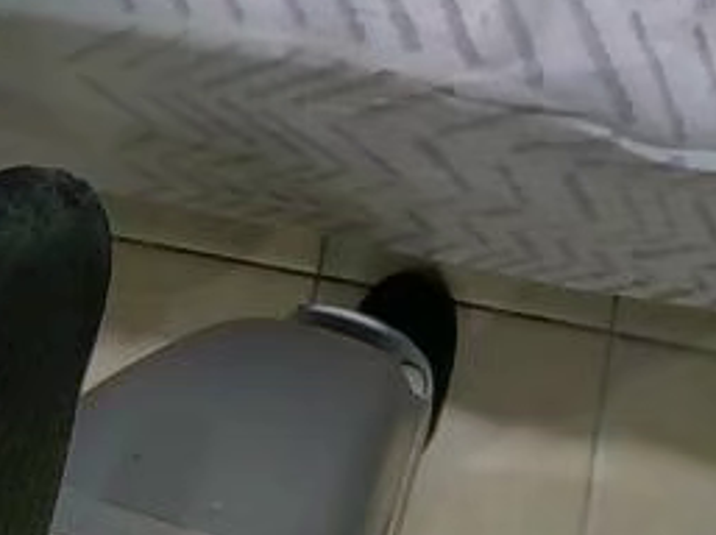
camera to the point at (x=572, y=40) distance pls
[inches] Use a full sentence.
Along the camera's viewing axis, the point at (x=572, y=40) is 11.0 inches out.
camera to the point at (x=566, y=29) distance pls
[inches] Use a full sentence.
Along the camera's viewing axis, the point at (x=566, y=29) is 10.9 inches out.
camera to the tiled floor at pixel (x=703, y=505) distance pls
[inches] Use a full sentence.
Along the camera's viewing axis, the tiled floor at pixel (x=703, y=505) is 27.6 inches out.
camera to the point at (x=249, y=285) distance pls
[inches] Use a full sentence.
Along the camera's viewing axis, the point at (x=249, y=285) is 28.2 inches out.
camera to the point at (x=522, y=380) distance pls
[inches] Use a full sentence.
Along the camera's viewing axis, the point at (x=522, y=380) is 27.9 inches out.
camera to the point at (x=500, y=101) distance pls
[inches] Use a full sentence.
Along the camera's viewing axis, the point at (x=500, y=101) is 11.4 inches out.
